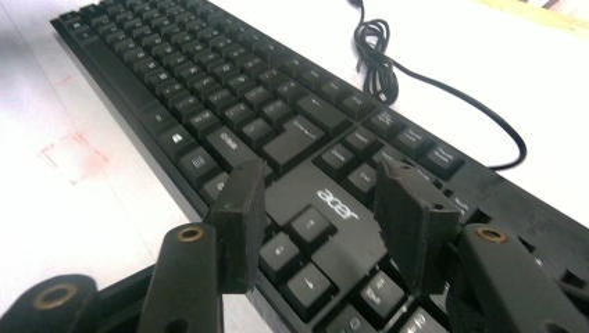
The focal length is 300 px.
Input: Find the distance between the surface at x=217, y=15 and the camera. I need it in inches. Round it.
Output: 11
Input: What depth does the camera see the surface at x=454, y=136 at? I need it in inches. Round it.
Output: 8
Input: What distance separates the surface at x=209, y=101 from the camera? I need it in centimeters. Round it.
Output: 19
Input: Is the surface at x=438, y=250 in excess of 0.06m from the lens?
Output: Yes.
